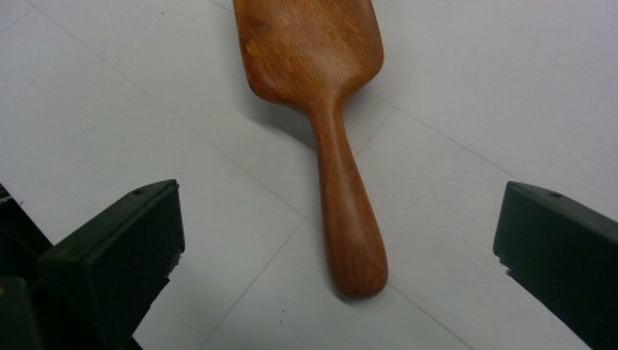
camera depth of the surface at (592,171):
178mm.
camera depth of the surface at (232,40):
238mm.
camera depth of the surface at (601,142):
184mm.
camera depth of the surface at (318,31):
180mm.
